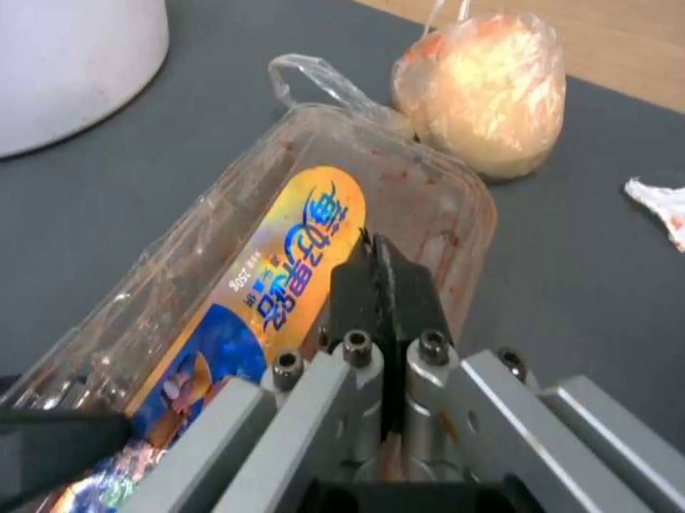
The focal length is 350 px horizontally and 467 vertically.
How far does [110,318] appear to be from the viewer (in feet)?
0.51

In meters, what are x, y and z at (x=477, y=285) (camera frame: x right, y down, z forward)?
(0.061, 0.011, 0.161)

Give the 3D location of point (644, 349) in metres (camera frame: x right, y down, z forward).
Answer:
(0.125, 0.030, 0.144)

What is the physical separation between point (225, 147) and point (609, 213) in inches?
8.62

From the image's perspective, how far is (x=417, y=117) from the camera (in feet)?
0.66

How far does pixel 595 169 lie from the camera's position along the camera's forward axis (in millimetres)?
200

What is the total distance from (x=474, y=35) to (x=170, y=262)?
6.99 inches

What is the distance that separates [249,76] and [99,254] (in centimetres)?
14.1

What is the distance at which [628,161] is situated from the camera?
0.20m

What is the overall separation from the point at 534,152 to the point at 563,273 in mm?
51

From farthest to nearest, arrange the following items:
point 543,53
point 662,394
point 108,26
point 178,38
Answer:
point 178,38
point 108,26
point 543,53
point 662,394

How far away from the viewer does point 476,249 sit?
0.17 metres

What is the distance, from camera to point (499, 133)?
0.18 meters

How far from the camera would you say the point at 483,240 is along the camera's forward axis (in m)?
0.17

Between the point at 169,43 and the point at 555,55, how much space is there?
0.28 m

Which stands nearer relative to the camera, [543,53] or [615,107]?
[543,53]

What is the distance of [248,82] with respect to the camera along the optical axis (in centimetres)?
25.4

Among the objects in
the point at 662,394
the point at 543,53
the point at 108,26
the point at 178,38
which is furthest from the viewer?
the point at 178,38

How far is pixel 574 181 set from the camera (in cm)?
19.6

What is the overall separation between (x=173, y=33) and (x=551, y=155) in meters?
0.30

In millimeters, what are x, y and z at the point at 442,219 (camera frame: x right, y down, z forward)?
(50, -14, 179)

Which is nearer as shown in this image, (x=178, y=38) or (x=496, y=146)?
(x=496, y=146)
